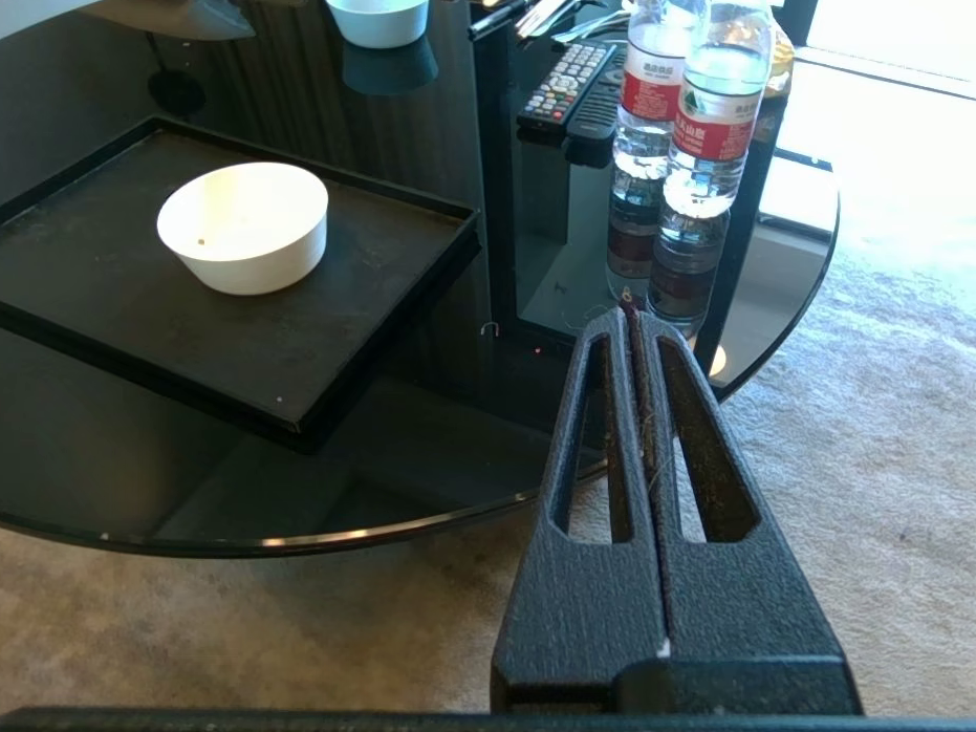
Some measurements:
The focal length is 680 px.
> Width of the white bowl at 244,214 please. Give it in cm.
12.0 centimetres
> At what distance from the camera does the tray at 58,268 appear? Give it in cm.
51.7 centimetres
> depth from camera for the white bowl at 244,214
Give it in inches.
21.4 inches
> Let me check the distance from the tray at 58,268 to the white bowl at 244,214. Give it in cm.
14.1 centimetres
